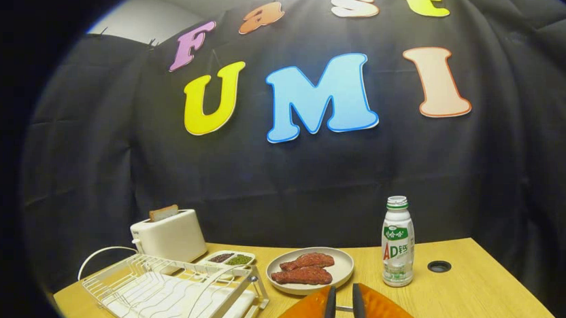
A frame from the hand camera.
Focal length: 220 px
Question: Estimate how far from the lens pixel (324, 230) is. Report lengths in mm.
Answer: 621 mm

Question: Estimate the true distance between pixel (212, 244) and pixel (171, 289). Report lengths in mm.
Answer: 373 mm

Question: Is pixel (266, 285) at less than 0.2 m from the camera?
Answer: nope

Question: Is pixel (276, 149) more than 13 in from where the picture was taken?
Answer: yep

